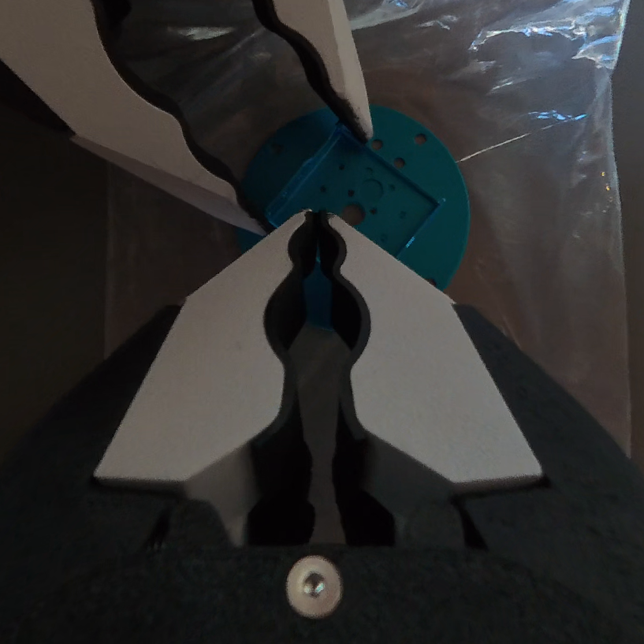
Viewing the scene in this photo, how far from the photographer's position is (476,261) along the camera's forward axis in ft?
0.52

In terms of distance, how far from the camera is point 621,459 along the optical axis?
0.227ft

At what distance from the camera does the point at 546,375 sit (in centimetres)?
8.1

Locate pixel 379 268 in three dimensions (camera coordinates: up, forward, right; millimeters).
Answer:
(13, 106, 13)

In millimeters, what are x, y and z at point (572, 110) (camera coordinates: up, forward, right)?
(69, 141, 81)

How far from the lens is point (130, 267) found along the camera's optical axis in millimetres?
167

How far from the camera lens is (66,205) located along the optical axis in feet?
0.55

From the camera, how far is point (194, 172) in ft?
0.41

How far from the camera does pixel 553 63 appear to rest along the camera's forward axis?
0.14m

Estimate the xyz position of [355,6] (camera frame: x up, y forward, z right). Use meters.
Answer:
(0.114, 0.152, 0.012)

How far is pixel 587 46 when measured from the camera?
0.431 feet

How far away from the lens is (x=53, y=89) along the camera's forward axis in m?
0.10
